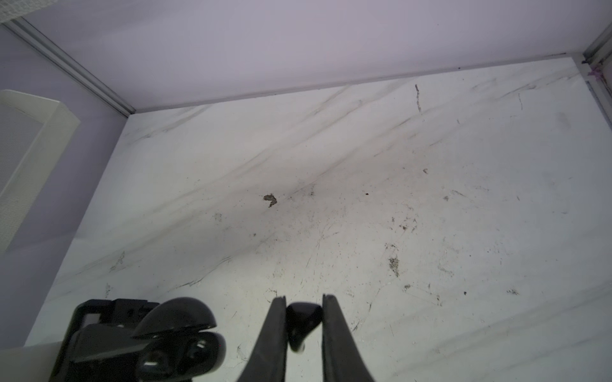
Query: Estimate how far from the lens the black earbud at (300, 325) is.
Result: 8.6 centimetres
